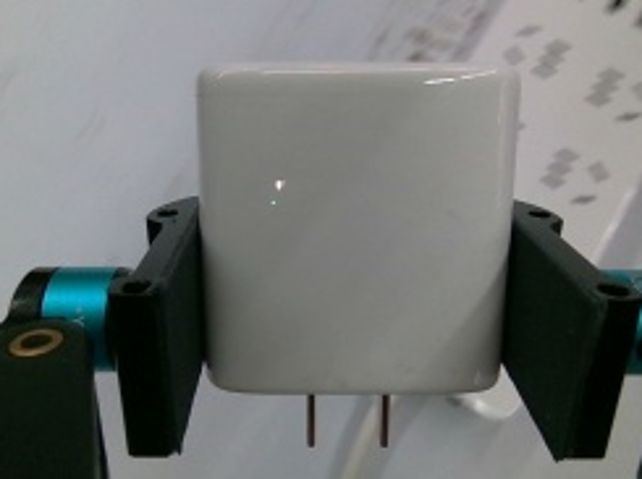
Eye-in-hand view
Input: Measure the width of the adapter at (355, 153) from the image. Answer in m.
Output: 0.049 m
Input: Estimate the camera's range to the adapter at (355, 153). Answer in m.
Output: 0.087 m
